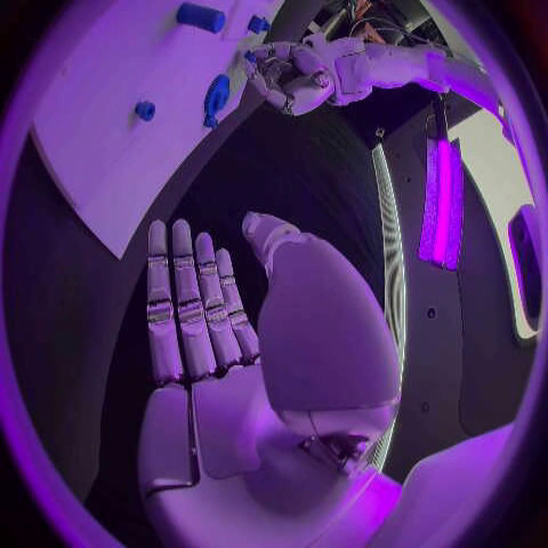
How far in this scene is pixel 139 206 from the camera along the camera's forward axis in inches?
6.14

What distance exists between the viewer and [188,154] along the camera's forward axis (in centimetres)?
23.4

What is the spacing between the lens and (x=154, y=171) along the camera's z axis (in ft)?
0.505

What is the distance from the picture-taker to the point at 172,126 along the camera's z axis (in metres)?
0.138

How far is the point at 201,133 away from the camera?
0.730ft

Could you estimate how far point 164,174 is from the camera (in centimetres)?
18.3

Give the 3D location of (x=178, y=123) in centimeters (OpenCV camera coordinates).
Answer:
(-12.0, -15.9, 14.6)

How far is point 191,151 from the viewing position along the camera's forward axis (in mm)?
225

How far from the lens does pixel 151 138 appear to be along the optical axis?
0.373ft

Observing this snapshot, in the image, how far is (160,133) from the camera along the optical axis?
0.123 m
